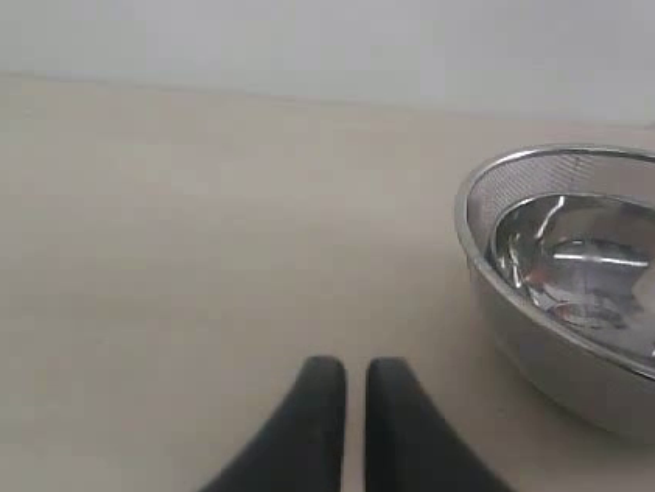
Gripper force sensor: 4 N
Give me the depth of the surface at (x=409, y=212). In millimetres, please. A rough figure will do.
523 millimeters
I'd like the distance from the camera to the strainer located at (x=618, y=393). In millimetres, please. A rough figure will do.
308 millimeters
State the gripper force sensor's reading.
4 N
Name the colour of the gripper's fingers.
The gripper's fingers are dark grey or black.
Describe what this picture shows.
A gripper's two dark fingers reach over a pale beige surface, with a shiny metal bowl nested in a mesh-sided metal one at the right.
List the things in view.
Nested metal bowls, tabletop, pale wall, gripper fingers
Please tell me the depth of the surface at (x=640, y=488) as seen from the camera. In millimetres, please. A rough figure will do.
335 millimeters
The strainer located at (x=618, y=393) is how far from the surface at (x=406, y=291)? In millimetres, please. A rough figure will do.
158 millimeters
